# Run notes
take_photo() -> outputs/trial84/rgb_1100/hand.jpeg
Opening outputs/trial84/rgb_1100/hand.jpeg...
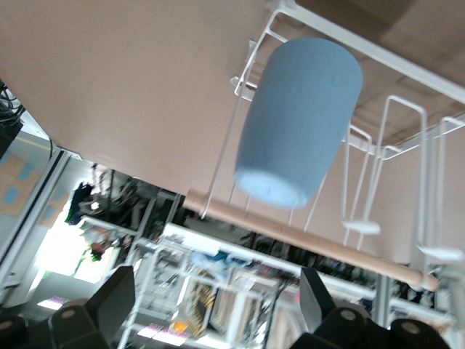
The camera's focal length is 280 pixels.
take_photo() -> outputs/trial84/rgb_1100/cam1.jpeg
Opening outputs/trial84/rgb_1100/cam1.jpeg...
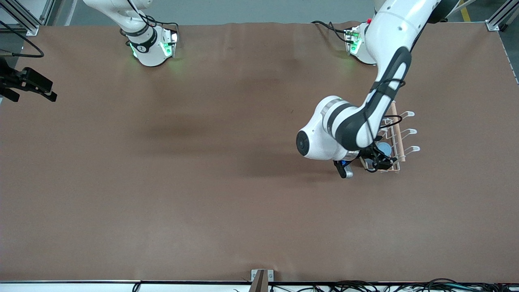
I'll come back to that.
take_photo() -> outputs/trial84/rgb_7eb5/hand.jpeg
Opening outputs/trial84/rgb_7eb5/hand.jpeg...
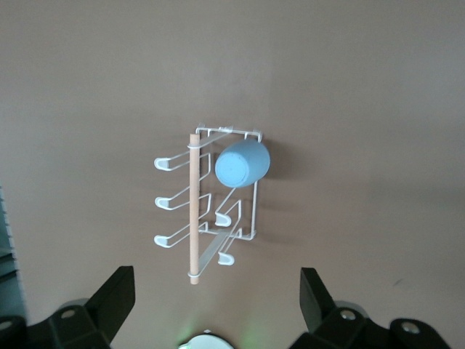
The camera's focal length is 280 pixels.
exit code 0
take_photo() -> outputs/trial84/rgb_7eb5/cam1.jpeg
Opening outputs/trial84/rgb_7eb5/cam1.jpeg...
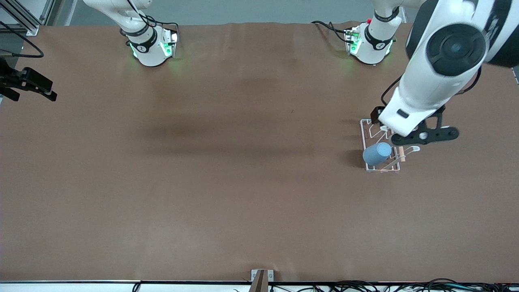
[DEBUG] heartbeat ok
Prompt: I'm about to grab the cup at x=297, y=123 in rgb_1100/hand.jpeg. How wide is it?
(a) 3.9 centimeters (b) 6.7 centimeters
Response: (b)

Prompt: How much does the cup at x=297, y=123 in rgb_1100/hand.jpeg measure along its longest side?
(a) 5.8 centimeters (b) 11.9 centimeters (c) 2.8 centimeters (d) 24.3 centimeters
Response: (b)

